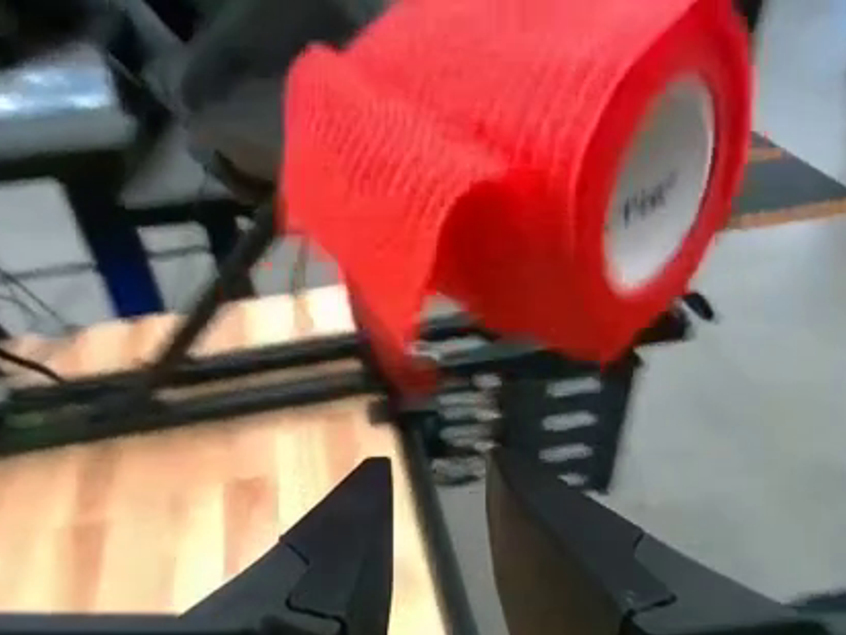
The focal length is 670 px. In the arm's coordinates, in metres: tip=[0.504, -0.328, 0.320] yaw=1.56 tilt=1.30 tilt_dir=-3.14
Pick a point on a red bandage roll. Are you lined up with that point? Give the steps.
Red bandage roll: at (519, 130)
Where the gripper would land, going straight down: (437, 490)
Offset right in the image ~ 0.012 m
Offset up in the image ~ 0.010 m
Image right, in the arm's axes = (cos(yaw), sin(yaw)) = (cos(1.56), sin(1.56)) = (0.011, 1.000)
Image up, in the arm's axes = (-sin(yaw), cos(yaw)) = (-1.000, 0.011)
Move = offset right * image right + offset up * image up = 0.012 * (0.011, 1.000) + 0.010 * (-1.000, 0.011) = (-0.010, 0.012) m
Target = tip + move = (0.504, -0.328) + (-0.010, 0.012) = (0.494, -0.316) m
Length of the move = sqrt((-0.010)**2 + 0.012**2) = 0.016 m
Lined up (within 0.02 m)? 0.016 < 0.02, so yes
